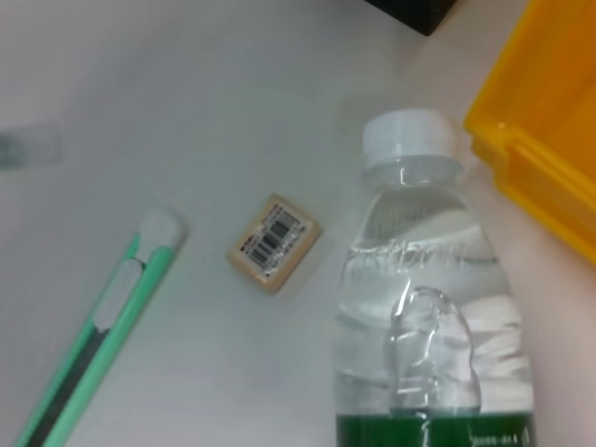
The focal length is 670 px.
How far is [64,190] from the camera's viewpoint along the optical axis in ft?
0.924

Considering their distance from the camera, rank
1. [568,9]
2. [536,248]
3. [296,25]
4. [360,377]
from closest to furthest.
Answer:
[568,9] → [360,377] → [536,248] → [296,25]

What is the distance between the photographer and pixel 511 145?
0.195 meters

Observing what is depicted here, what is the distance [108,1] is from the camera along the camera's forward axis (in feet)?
0.985

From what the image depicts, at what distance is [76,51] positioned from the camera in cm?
29.7

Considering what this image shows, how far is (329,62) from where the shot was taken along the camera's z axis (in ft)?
0.908

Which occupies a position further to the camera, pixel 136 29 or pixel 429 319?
pixel 136 29

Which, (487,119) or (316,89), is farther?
(316,89)

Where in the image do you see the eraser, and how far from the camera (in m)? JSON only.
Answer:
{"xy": [274, 243], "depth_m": 0.251}

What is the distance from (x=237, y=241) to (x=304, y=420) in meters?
0.069

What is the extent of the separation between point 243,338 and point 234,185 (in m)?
0.061

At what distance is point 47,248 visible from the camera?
0.277 metres

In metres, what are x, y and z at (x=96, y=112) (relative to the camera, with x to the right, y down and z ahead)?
(-0.086, -0.048, 0.288)

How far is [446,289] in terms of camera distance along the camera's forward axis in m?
0.188

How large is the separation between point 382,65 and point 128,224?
12.2 cm

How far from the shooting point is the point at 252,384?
25.1 cm

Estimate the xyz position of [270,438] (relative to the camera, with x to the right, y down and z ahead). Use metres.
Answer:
(-0.010, 0.078, 0.246)

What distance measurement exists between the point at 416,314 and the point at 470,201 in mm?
84
